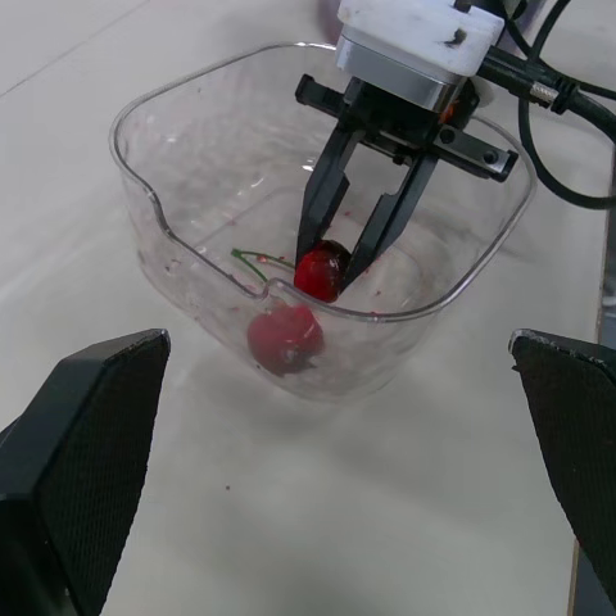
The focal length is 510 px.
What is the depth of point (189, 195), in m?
0.282
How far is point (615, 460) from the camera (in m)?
0.070
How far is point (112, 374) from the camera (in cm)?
7.4
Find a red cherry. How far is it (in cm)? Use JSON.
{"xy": [321, 270], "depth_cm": 23.5}
